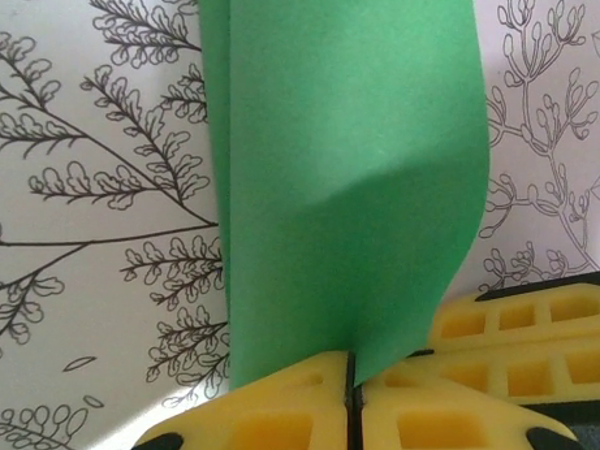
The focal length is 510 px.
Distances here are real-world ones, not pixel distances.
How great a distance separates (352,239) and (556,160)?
8.5cm

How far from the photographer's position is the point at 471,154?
0.292 feet

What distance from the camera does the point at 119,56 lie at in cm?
8.3

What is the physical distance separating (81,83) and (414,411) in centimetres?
7.1

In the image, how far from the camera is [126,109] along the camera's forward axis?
0.086 metres

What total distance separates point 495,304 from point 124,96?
0.090 meters

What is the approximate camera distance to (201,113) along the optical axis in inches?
3.60

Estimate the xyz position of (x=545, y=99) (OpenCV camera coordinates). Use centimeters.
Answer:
(6.8, -3.5, 13.2)

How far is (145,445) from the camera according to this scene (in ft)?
0.210

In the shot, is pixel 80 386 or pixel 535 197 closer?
pixel 80 386

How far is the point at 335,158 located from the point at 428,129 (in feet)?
0.057

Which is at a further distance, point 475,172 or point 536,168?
point 536,168

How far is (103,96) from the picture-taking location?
0.084 m

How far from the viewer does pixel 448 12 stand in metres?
0.086

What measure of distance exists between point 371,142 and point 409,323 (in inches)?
1.31

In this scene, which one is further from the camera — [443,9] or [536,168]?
[536,168]

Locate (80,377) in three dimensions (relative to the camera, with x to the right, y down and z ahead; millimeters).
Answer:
(-38, 26, 93)

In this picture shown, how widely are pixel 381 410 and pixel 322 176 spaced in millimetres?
39

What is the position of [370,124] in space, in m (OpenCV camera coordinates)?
(0.012, -0.017, 0.086)

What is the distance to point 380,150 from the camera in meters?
0.086

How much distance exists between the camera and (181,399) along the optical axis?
4.04 inches
